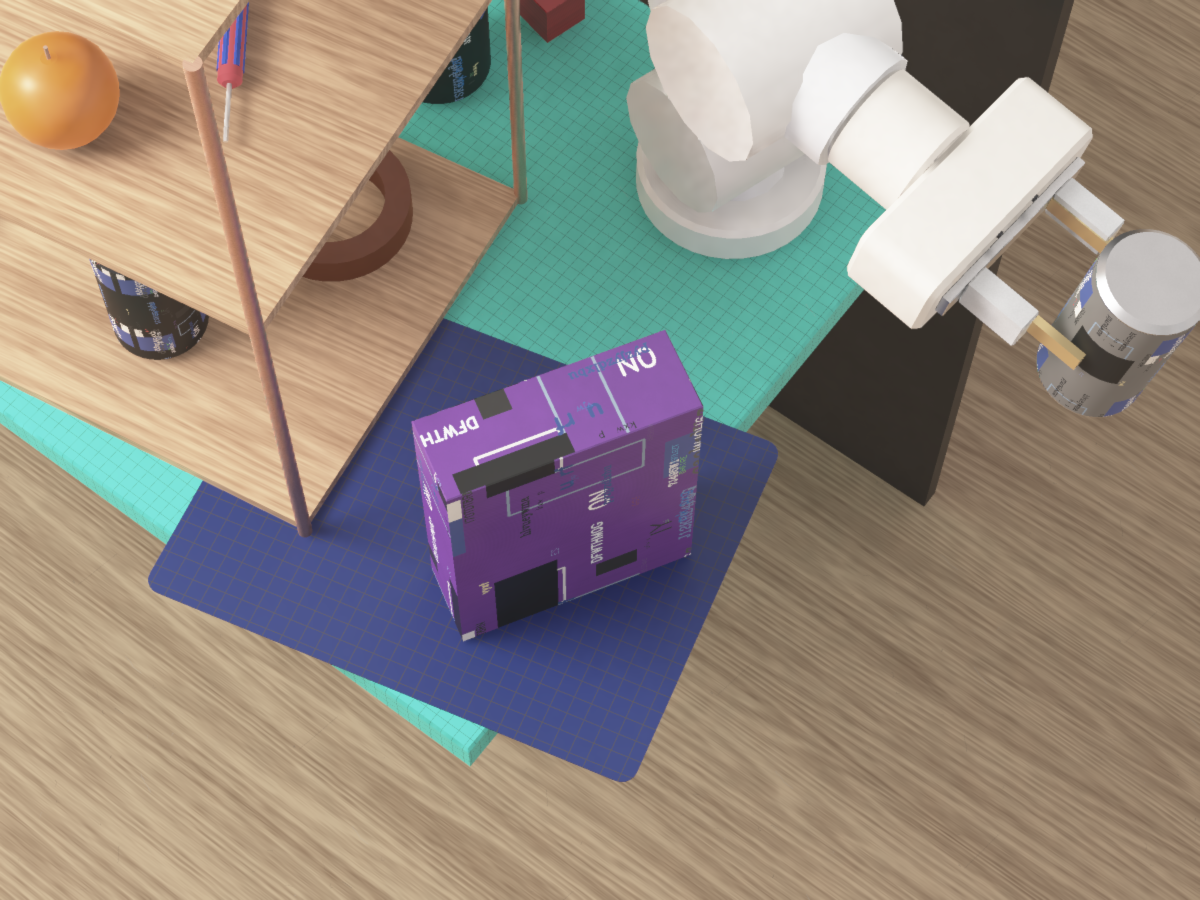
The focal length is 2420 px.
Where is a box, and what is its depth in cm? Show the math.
Location: (560, 483)
Edges: (427, 534), (700, 436)
Apparent size = √((700 - 427)² + (534 - 436)²) = 290 px
Physical size ≈ 18.9 cm
Distance from the camera = focal length × physical size / apparent size = 2420 × 18.9 / 290 = 157.7 cm
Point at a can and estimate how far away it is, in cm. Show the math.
Location: (1124, 322)
Edges: (1075, 291), (1169, 356)
Apparent size = √((1169 - 1075)² + (356 - 291)²) = 114 px
Physical size ≈ 6.4 cm
Distance from the camera = focal length × physical size / apparent size = 2420 × 6.4 / 114 = 135.9 cm
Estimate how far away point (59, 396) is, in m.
1.675
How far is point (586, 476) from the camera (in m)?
1.462
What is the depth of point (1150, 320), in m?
1.334
